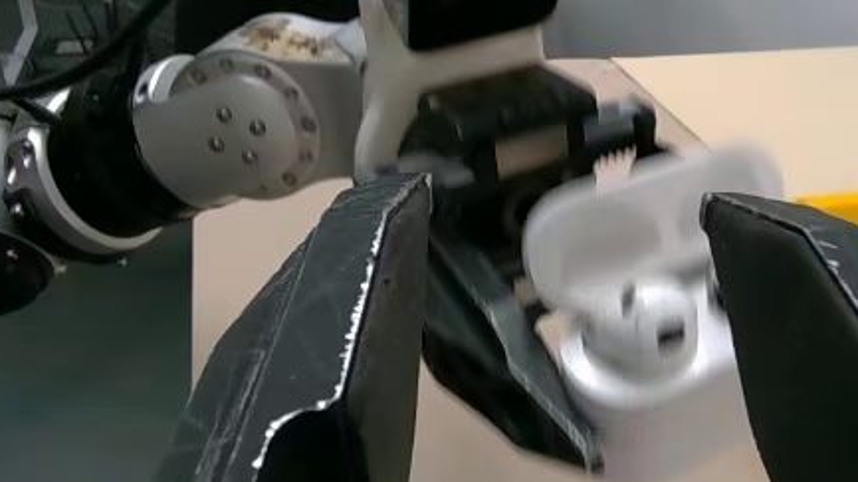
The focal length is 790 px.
Q1. In the real world, how wide is the earbud at pixel (x=643, y=330)?
A1. 0.7in

